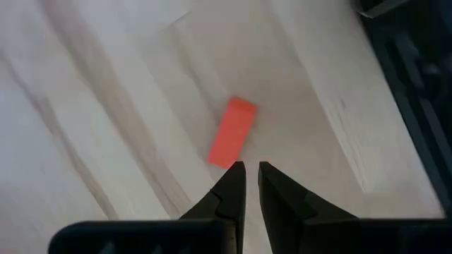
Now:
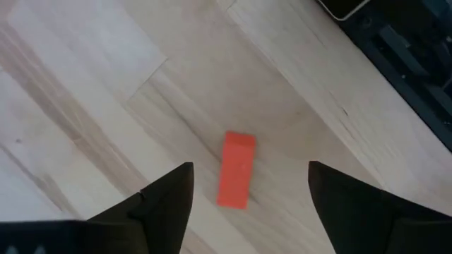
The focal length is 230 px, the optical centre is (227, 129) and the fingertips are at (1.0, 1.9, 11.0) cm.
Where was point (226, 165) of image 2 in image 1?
[223, 128]
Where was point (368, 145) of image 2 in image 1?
[354, 138]
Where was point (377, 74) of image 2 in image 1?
[381, 78]
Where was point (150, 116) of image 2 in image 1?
[163, 65]
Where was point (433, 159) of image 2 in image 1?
[405, 165]
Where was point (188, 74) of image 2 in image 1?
[209, 33]
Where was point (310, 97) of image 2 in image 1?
[316, 83]
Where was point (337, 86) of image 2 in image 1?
[344, 79]
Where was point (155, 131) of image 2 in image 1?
[163, 81]
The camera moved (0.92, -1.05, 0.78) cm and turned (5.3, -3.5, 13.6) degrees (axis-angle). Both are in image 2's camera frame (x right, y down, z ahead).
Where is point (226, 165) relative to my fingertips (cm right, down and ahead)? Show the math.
In image 1: (223, 128)
Lens distortion: small
With the camera's turn undone = (223, 128) rotated by (-5.3, 3.5, -13.6) degrees = (239, 148)
Disparity in y = 148 − 165 = -17 px
Pixels from centre = 148 − 129 = 19 px
Depth = (focal length × move down − pixels from centre × move ahead) / disparity = (230 × (-1.05) − 19 × 0.78) / (-17) = (-241.5 − 14.82) / (-17) = -256.32 / (-17) = 15.1 cm
Right of the camera = (x − centre x) × depth / focal length = (226 − 227) × 15.1 / 230 = -0.1 cm
Down from the camera = (y − centre y) × depth / focal length = (165 − 129) × 15.1 / 230 = 2.4 cm
From the fingertips = (right, down, depth) − fingertips = (-0.1, 2.4, 15.1) − (1.0, 1.9, 11.0) = (-1.1, 0.5, 4.1) cm
Between the fingers? no
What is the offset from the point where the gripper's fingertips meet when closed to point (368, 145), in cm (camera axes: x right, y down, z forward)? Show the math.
In image 1: (354, 138)
Lens distortion: small
With the camera's turn undone = (354, 138) rotated by (-5.3, 3.5, -13.6) degrees = (374, 127)
Disparity in y = 127 − 145 = -18 px
Pixels from centre = 127 − 129 = -2 px
Depth = (focal length × move down − pixels from centre × move ahead) / disparity = (230 × (-1.05) − (-2) × 0.78) / (-18) = (-241.5 − (-1.56)) / (-18) = -239.94 / (-18) = 13.3 cm
Right of the camera = (x − centre x) × depth / focal length = (368 − 227) × 13.3 / 230 = 8.2 cm
Down from the camera = (y − centre y) × depth / focal length = (145 − 129) × 13.3 / 230 = 0.9 cm
From the fingertips = (right, down, depth) − fingertips = (8.2, 0.9, 13.3) − (1.0, 1.9, 11.0) = (7.2, -1.0, 2.3) cm
Between the fingers? no
